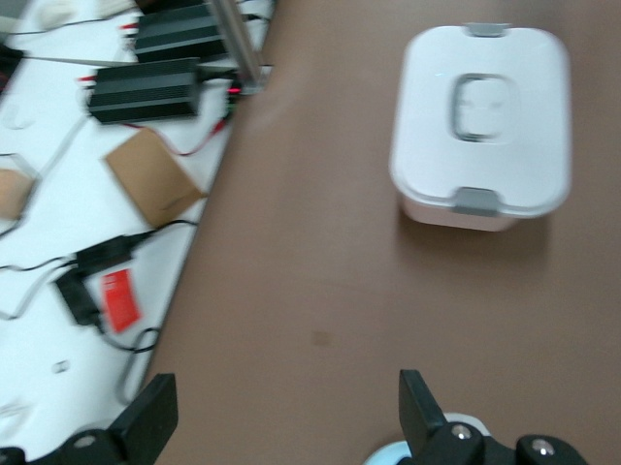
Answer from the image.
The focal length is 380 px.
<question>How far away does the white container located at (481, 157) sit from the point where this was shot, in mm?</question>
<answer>Approx. 528 mm</answer>
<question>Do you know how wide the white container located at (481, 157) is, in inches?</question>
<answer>Approx. 9.6 in</answer>
